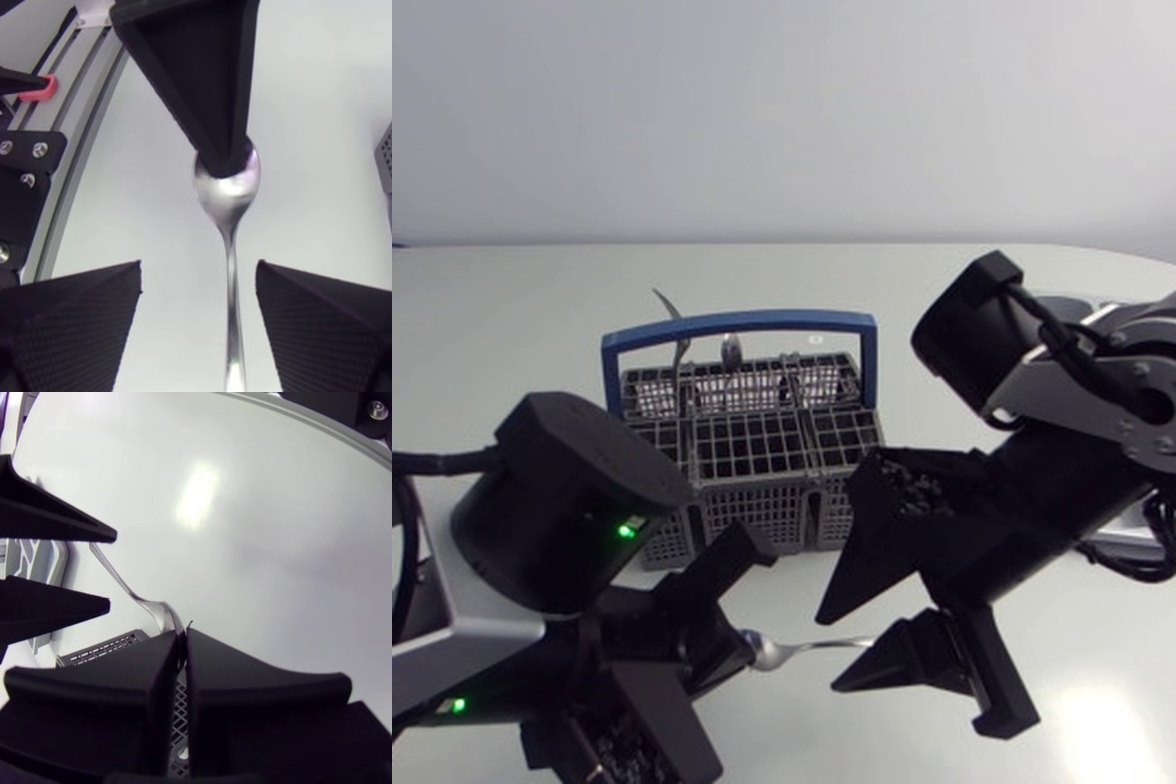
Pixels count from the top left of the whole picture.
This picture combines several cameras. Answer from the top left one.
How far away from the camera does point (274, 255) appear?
0.241m

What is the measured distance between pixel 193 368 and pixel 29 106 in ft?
0.895

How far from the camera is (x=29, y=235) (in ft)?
0.715

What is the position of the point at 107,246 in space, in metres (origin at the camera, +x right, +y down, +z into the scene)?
(-0.071, 0.041, 0.257)

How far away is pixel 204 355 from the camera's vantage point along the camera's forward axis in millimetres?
214

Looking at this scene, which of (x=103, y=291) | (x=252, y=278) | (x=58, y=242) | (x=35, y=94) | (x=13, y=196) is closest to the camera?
(x=103, y=291)

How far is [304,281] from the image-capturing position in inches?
3.57

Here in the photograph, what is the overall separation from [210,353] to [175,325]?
3.2 centimetres

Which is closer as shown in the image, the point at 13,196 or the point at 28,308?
the point at 28,308

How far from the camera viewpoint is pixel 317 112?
296 mm

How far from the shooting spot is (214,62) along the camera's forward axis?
3.99 inches

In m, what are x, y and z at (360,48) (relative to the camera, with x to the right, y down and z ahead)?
(0.200, -0.178, 0.335)

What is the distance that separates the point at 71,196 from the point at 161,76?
207 mm

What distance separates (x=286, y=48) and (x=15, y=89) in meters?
0.298

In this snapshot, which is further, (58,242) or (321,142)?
(321,142)

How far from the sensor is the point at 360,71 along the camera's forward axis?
0.317 m

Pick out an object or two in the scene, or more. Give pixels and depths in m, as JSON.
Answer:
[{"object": "spoon", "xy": [230, 207], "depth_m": 0.138}]

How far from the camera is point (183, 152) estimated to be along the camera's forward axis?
0.289 meters
